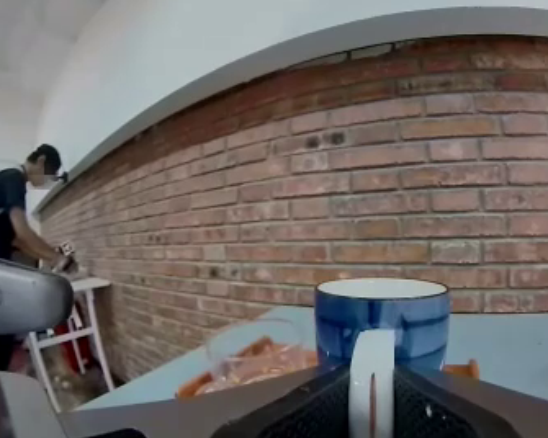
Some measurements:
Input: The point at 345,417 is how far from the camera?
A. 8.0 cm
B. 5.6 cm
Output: A
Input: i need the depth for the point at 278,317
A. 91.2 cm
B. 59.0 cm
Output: B
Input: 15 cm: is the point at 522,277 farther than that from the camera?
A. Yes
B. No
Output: A
